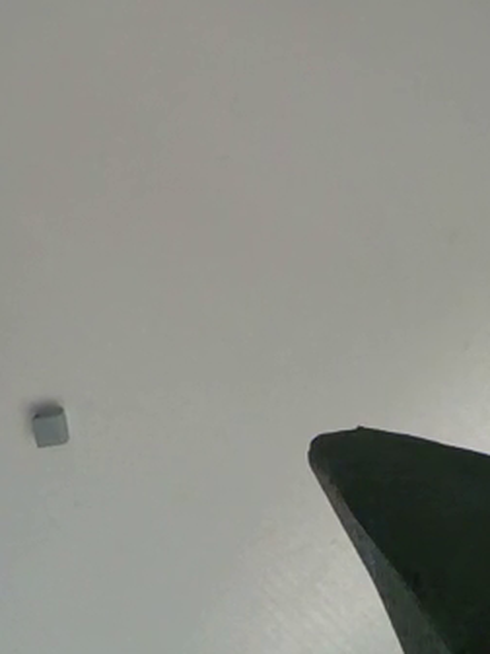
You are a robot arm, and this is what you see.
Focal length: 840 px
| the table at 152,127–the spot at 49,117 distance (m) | 0.044 |
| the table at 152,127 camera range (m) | 0.342 |
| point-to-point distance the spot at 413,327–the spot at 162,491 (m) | 0.129 |
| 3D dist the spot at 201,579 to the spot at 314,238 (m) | 0.157 |
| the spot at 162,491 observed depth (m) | 0.381 |
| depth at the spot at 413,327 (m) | 0.361 |
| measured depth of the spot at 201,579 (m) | 0.390 |
